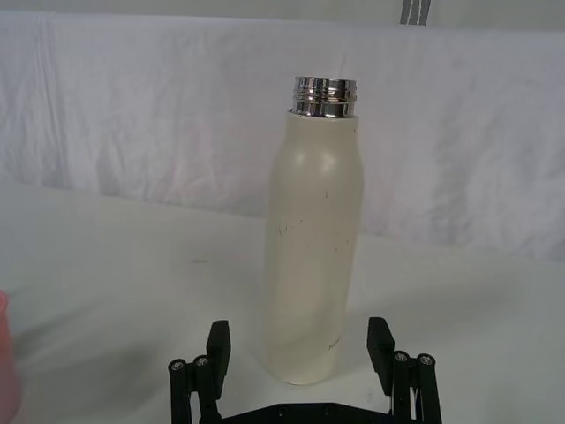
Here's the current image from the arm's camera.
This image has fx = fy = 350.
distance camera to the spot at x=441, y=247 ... 21 inches
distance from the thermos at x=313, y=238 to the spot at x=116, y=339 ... 8 inches
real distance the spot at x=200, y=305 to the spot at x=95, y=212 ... 13 inches
